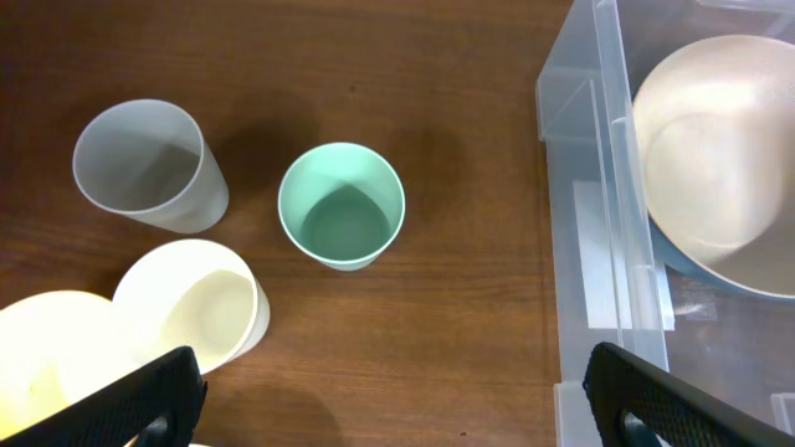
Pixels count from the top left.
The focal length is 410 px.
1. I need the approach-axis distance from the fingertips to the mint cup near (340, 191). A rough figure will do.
~224 millimeters
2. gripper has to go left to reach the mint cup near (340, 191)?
yes
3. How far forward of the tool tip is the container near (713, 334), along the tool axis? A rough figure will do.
~179 millimeters
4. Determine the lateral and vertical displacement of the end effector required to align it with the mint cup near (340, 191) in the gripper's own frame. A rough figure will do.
45 millimeters left, 43 millimeters down
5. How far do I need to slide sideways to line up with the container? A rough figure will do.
253 millimeters right
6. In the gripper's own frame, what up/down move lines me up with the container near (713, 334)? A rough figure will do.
148 millimeters down
